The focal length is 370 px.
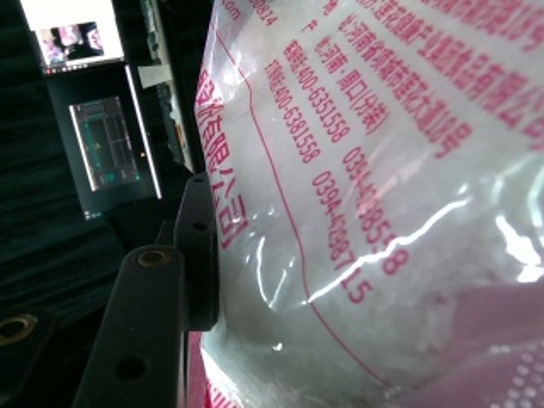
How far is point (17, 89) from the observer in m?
1.674

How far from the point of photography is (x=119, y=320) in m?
0.060

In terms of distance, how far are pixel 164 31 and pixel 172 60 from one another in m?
0.101

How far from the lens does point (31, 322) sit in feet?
0.197

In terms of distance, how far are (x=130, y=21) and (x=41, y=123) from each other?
2.226ft

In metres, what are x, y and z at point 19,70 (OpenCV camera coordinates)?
(-1.223, -0.649, 1.661)

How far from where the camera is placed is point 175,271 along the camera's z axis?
0.076m

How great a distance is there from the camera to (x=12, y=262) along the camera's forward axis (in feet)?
5.951

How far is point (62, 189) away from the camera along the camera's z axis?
181.4 cm

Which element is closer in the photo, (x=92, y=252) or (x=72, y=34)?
(x=72, y=34)

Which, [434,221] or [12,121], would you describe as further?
[12,121]

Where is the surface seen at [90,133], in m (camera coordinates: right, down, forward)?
(-0.814, -0.318, 1.579)

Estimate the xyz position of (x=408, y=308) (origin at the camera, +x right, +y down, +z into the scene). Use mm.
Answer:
(23, 18, 64)

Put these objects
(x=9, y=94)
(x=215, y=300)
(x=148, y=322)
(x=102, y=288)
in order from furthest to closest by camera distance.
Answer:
(x=102, y=288) → (x=9, y=94) → (x=215, y=300) → (x=148, y=322)

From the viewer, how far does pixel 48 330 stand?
5.9cm

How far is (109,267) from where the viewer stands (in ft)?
6.424

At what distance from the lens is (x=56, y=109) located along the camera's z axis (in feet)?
5.046

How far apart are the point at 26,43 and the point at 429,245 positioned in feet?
7.004

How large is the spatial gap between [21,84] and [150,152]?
757 millimetres

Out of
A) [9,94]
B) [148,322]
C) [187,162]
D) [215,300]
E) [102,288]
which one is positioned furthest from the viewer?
[102,288]

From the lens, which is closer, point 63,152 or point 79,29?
point 79,29

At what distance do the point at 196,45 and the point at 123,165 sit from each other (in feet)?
2.310

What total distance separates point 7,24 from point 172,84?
3.563ft
